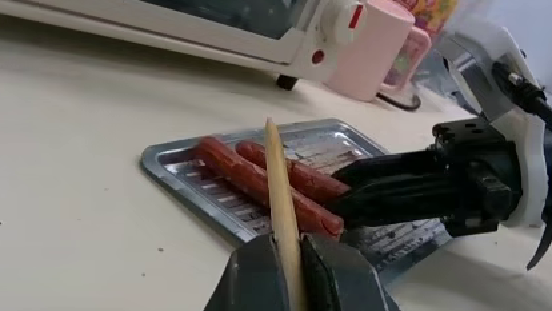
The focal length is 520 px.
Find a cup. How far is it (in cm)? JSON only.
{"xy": [368, 68], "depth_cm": 56.2}
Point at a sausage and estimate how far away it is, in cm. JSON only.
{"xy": [244, 175], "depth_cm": 28.6}
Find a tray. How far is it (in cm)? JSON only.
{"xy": [330, 144], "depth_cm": 41.0}
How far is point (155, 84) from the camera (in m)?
0.373
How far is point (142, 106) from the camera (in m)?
0.334
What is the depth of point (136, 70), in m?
0.382
